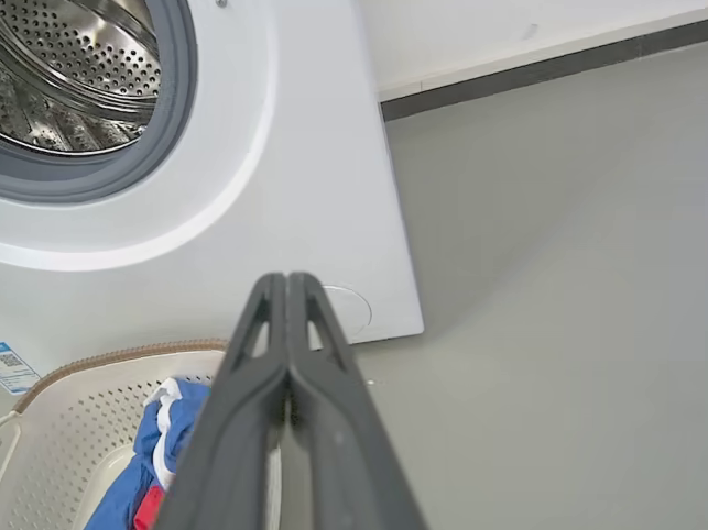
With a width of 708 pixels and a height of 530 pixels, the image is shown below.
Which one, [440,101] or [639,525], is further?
[440,101]

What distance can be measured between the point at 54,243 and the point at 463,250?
1.807 ft

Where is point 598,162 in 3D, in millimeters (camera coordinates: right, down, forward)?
(371, -159, 893)

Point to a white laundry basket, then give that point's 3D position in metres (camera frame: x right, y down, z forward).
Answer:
(17, 451), at (-0.367, 0.205, 0.547)

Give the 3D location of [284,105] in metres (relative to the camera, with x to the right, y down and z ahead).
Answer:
(-0.061, -0.137, 0.462)

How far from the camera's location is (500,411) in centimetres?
62.7

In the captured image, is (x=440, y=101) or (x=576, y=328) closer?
(x=576, y=328)

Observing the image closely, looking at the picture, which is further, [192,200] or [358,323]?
[358,323]

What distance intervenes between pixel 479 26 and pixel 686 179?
434 millimetres

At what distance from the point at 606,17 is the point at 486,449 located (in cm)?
82.0

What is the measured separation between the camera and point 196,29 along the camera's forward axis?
1.420 ft

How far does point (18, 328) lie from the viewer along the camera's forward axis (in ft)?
2.109

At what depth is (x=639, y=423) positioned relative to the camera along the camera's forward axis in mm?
588

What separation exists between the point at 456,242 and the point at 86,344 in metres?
0.541

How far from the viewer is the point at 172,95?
1.525 ft

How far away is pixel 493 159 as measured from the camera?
37.74 inches

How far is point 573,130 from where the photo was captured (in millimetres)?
966

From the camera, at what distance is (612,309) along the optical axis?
0.695 meters
